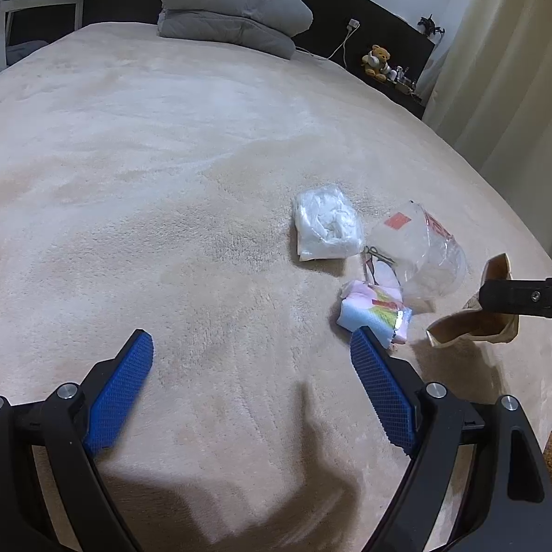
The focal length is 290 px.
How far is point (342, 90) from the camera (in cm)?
77.3
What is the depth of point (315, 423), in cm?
12.7
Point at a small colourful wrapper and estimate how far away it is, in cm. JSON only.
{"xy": [375, 311], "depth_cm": 16.3}
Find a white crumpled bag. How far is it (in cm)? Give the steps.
Location: (326, 222)
Edges: (325, 186), (332, 259)
Apparent span = √((332 − 325)² + (259 − 186)²) = 73 px
Real span ≈ 5.4 cm
Distance from the camera = focal length × real span / apparent span = 290 × 5.4 / 73 = 21.5 cm
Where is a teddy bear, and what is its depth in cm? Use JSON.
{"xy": [378, 61], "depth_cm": 147.4}
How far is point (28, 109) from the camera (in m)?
0.246
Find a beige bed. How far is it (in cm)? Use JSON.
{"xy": [113, 179], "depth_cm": 19.7}
